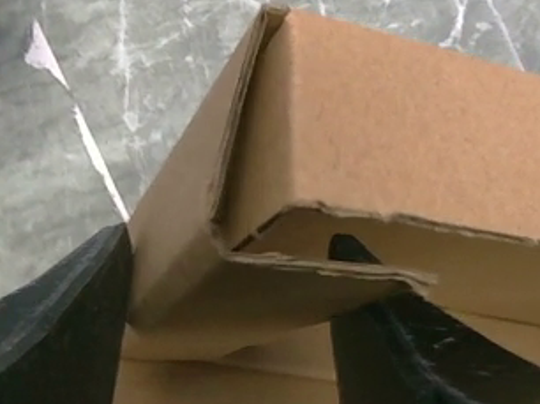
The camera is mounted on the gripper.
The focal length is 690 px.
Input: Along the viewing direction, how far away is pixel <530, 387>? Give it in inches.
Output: 2.9 inches from the camera.
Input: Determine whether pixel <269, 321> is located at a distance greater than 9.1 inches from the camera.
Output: no
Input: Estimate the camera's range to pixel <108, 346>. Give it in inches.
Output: It's roughly 4.9 inches from the lens.
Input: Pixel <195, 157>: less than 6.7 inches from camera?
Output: yes
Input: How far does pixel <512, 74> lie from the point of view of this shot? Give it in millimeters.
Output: Looks like 97 millimeters.
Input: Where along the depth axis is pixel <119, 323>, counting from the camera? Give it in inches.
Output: Pixel <119, 323> sits about 5.3 inches away.
